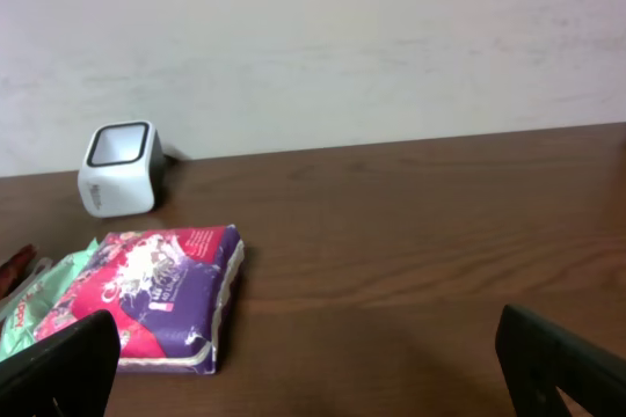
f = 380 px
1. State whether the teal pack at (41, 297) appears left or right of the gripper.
Left.
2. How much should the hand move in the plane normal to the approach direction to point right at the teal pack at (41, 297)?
Left: 0.200 meters / down: 0.110 meters.
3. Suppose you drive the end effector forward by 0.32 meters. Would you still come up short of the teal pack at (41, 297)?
No.
